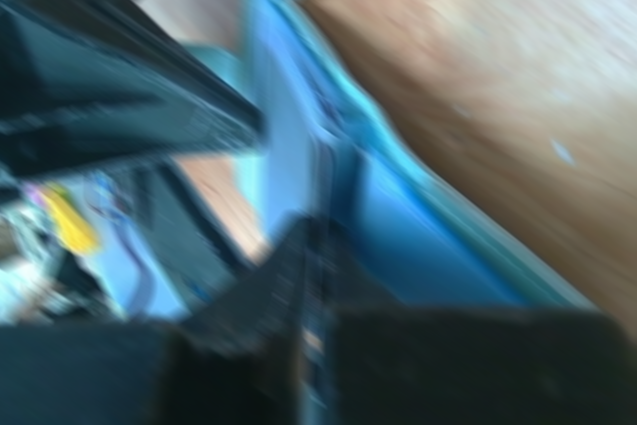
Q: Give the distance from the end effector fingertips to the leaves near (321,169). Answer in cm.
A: Around 2.4 centimetres, I'd say.
